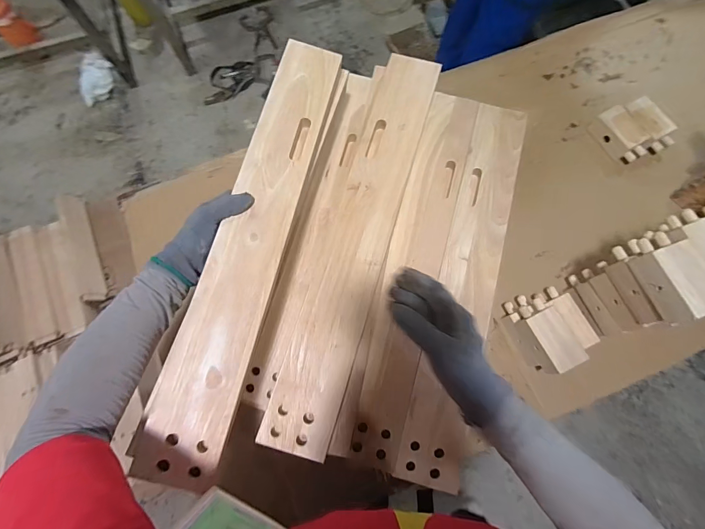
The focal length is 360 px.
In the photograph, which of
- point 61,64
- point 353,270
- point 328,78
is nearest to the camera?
point 353,270

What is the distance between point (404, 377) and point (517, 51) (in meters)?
0.693

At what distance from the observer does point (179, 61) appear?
1658 millimetres

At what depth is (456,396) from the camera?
337 mm

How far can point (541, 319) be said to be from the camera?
20.10 inches

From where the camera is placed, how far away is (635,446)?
1.263 meters

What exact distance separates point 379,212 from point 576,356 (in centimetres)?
33.2

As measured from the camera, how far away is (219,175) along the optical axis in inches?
25.86

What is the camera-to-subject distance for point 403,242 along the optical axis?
1.751 ft

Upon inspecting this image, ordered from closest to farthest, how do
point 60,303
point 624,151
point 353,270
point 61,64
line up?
point 353,270, point 624,151, point 60,303, point 61,64

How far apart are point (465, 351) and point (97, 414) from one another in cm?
33.7

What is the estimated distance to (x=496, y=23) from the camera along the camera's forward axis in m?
1.147

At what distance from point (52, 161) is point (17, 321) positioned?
2.556ft

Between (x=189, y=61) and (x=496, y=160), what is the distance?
168.7cm

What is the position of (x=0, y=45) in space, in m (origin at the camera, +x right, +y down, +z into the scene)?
(-1.765, -1.096, 1.816)

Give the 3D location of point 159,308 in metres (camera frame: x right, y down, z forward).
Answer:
(-0.209, 0.047, 0.393)

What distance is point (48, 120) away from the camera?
157.9 cm

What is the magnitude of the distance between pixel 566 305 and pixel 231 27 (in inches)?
77.68

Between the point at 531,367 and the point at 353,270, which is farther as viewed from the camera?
the point at 531,367

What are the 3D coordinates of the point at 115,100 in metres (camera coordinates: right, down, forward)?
(-1.076, -0.744, 1.640)

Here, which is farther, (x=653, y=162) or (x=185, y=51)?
(x=185, y=51)

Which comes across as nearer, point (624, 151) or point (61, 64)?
point (624, 151)

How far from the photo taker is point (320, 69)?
1.699 feet
